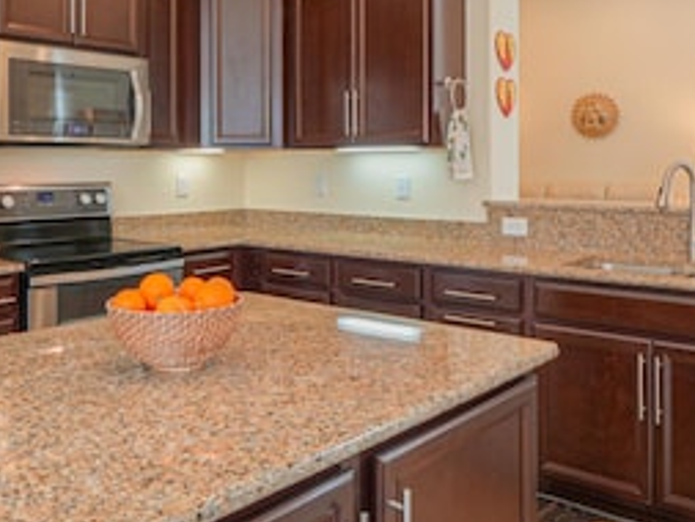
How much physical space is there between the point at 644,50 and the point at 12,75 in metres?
5.41

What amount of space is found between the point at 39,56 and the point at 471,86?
196 cm

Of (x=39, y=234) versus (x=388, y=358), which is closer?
(x=388, y=358)

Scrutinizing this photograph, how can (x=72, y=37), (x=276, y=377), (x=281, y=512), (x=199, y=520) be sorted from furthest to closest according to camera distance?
(x=72, y=37) → (x=276, y=377) → (x=281, y=512) → (x=199, y=520)

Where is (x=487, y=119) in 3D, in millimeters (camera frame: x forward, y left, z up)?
(3700, -666, 690)

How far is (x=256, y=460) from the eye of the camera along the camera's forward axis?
111 centimetres

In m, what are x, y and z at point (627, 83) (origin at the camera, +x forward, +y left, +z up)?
(6.78, -2.46, 1.58)

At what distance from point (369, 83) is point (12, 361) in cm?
245

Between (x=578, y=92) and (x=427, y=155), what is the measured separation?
3712 millimetres

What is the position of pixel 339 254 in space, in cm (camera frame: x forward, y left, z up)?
(359, 4, 5)

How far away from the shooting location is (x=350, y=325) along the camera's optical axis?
1944 millimetres

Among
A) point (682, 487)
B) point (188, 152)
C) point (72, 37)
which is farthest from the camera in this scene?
point (188, 152)

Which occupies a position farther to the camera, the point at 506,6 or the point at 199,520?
the point at 506,6

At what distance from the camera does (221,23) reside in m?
3.88

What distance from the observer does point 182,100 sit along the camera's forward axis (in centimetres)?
394

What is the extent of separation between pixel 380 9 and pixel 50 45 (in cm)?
150

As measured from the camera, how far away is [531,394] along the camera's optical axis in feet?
5.76

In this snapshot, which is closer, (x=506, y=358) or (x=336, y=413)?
(x=336, y=413)

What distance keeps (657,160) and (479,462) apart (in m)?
5.77

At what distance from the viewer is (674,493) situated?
2.80 meters

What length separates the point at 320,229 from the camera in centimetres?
441

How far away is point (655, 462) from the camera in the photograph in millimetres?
2824

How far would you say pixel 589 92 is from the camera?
276 inches
